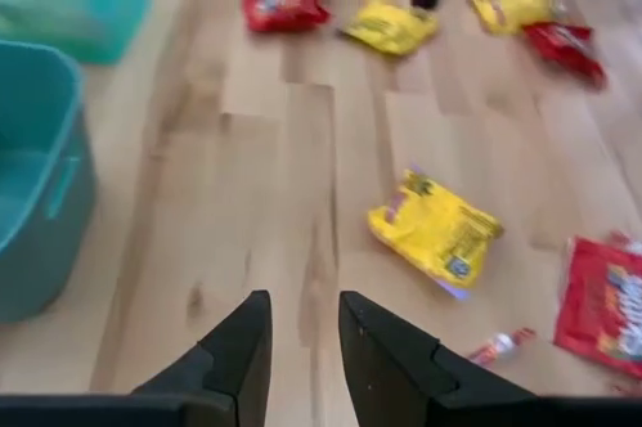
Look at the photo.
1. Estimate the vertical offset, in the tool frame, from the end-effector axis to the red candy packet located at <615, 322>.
7.5 centimetres down
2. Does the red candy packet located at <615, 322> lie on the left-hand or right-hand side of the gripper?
right
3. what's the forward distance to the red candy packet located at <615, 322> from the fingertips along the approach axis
11.5 centimetres
